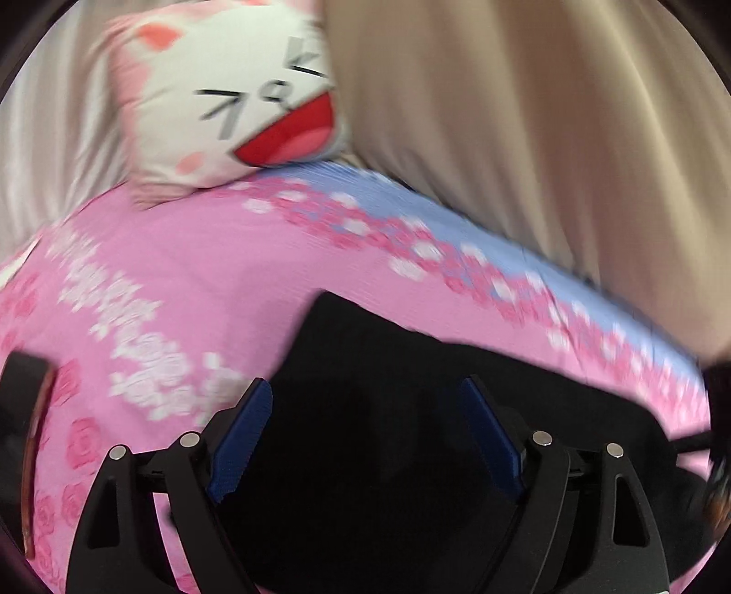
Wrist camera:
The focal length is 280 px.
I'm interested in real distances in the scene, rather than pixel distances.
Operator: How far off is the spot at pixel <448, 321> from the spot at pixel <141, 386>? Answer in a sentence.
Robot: The distance is about 9.2 inches.
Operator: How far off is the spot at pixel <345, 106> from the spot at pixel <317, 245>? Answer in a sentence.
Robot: The distance is about 11.3 inches.
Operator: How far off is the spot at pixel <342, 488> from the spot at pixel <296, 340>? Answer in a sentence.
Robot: The distance is about 3.4 inches.
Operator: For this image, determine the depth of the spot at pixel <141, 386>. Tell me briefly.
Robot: 5.0 inches.
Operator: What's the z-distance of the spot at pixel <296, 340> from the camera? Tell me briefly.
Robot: Somewhere near 6.4 inches.
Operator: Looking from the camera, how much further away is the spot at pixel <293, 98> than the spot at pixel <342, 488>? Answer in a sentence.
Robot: The spot at pixel <293, 98> is 7.5 inches farther back.
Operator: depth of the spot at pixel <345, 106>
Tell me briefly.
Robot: Estimated at 14.9 inches.
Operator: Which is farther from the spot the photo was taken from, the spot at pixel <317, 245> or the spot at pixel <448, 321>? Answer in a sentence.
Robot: The spot at pixel <317, 245> is farther.
